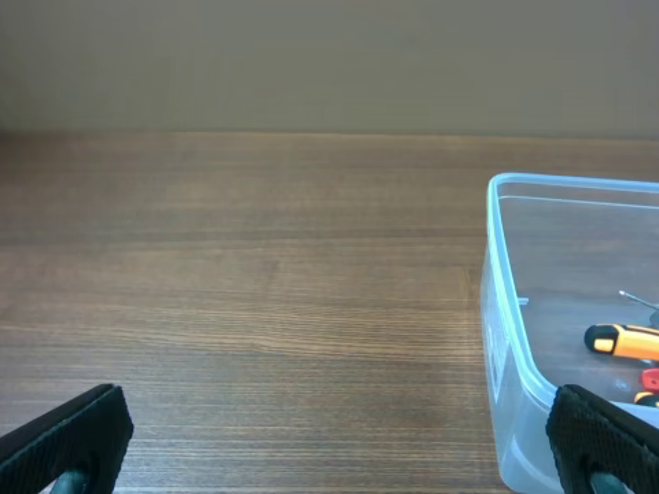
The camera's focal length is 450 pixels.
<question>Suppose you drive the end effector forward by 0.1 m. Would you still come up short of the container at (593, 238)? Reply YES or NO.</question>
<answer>YES</answer>
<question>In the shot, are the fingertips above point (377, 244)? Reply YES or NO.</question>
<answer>NO.</answer>
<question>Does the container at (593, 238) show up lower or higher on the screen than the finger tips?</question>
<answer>The container at (593, 238) is higher in the shot.</answer>
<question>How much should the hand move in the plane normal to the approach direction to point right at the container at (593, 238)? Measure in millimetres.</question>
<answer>Shift 188 mm to the right and 67 mm down.</answer>
